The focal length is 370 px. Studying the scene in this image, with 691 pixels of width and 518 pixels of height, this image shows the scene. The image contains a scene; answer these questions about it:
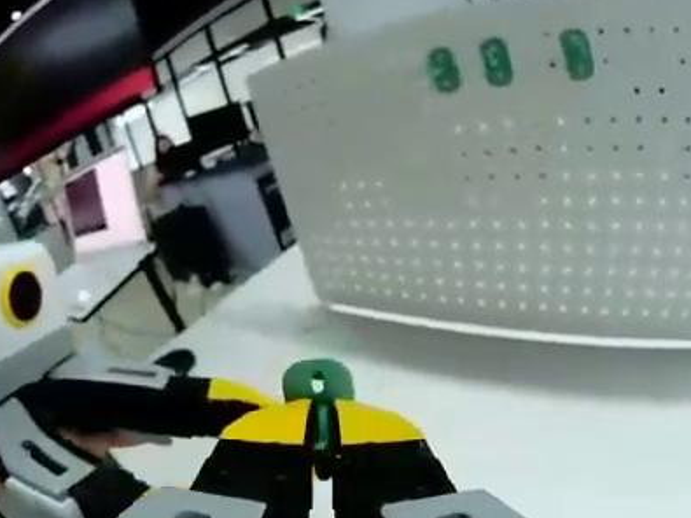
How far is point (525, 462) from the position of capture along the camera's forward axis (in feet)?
0.902

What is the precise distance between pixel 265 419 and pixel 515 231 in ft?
1.111

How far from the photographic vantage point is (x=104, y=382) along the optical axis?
0.144 m

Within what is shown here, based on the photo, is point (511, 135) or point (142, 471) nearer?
point (511, 135)

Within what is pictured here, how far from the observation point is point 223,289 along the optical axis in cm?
260.9

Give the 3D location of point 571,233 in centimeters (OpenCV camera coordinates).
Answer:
(22.7, -2.1, 32.3)

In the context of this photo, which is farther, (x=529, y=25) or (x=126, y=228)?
(x=126, y=228)

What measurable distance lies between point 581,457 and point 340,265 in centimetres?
39.6

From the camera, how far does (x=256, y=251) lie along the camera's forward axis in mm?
2606

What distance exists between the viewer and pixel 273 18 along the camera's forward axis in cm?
339.6

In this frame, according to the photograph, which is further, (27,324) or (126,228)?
(126,228)

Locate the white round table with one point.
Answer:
[630, 410]

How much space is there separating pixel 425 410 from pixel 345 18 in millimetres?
2843

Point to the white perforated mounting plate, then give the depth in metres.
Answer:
[578, 181], 0.294 metres

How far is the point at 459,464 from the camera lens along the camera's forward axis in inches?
11.77

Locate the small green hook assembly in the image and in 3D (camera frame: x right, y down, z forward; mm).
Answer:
[319, 391], at (-9, 46, 123)

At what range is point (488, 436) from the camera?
1.037 feet

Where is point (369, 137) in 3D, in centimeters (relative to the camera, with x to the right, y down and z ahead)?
(2.8, -13.4, 39.4)

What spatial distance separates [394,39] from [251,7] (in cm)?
423.7

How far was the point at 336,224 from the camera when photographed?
1.611 ft
